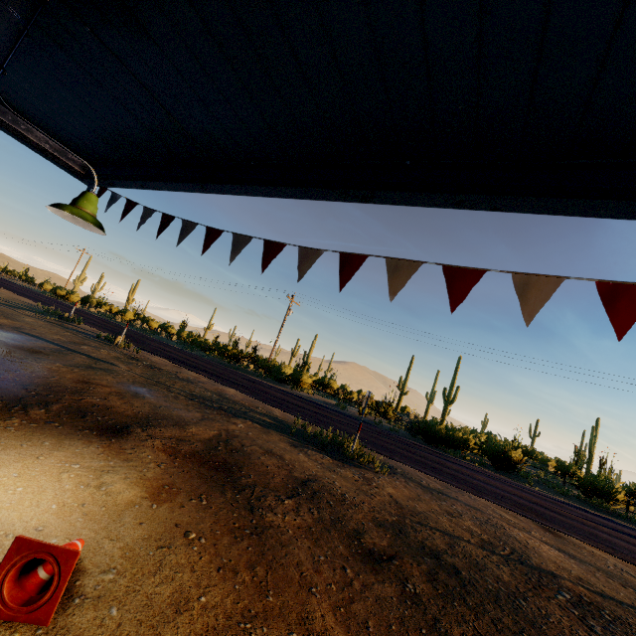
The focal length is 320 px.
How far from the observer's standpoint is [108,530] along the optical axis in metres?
2.99

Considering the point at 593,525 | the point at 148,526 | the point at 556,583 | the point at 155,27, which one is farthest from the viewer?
the point at 593,525

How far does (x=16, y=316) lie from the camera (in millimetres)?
13539

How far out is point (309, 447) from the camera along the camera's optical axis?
8148mm

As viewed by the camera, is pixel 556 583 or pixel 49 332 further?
pixel 49 332

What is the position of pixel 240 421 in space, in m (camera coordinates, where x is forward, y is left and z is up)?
(8.41, 2.04, -2.75)

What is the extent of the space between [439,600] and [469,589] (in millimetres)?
663

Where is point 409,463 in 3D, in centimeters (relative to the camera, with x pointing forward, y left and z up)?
(1017, -294, -466)

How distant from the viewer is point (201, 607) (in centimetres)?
250

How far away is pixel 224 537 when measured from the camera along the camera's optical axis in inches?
136

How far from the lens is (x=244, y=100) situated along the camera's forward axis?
3.10 meters

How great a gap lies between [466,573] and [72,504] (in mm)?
4895

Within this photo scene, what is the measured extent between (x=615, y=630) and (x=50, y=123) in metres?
10.8

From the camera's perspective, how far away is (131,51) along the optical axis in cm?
300

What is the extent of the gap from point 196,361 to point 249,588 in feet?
61.8

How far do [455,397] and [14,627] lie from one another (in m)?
44.2

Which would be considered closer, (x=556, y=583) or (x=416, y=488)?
(x=556, y=583)

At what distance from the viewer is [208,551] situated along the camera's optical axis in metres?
3.18

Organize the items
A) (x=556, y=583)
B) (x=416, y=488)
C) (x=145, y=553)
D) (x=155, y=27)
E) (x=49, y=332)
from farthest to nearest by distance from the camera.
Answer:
(x=49, y=332)
(x=416, y=488)
(x=556, y=583)
(x=145, y=553)
(x=155, y=27)

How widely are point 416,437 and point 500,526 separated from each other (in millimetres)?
13900

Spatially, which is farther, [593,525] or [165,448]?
[593,525]

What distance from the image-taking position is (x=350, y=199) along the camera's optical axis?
354cm

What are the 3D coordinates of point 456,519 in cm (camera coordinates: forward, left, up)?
(648, -283, -410)
